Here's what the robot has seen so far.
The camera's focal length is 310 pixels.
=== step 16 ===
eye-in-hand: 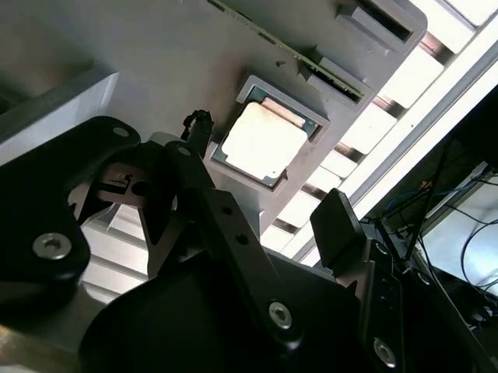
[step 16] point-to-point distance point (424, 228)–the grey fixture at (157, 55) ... 128.0 centimetres
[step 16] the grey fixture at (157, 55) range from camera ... 17.7 centimetres
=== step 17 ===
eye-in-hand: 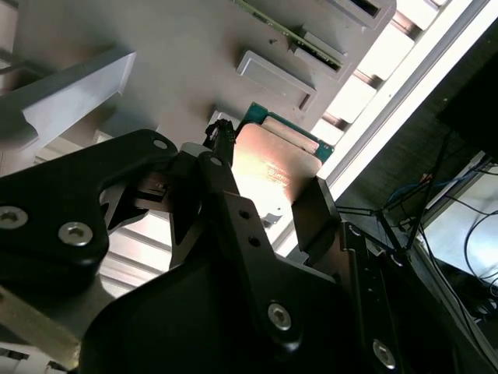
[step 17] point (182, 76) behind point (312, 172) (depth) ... 7.3 centimetres
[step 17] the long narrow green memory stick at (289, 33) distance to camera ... 19.3 centimetres
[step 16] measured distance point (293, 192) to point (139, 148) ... 14.4 centimetres
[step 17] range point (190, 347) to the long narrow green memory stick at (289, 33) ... 18.9 centimetres
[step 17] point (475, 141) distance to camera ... 94.7 centimetres
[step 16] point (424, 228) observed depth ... 119.0 centimetres
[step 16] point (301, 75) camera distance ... 18.2 centimetres
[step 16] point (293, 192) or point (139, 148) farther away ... point (293, 192)
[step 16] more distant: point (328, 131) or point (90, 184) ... point (328, 131)
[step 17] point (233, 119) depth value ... 23.1 centimetres
